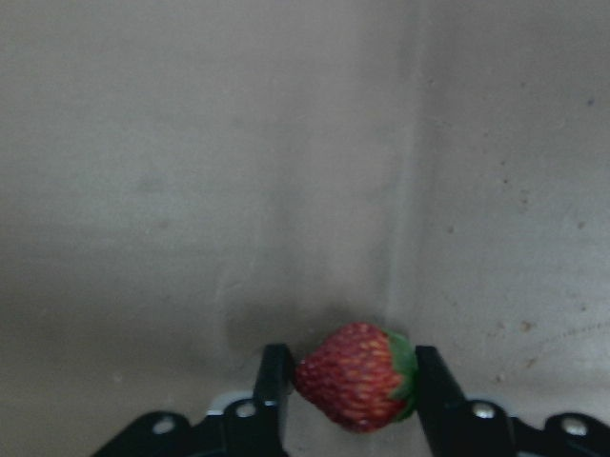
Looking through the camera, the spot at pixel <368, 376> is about 13.1cm away.
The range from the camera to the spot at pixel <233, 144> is 13.8cm.
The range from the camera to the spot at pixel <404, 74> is 13.8cm.
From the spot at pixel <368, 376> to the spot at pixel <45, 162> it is 11.6cm.
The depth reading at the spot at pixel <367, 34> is 13.4cm.
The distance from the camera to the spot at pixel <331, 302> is 15.1cm.
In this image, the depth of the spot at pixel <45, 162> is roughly 13.4cm.
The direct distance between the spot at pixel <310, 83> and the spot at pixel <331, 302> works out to 7.2cm.
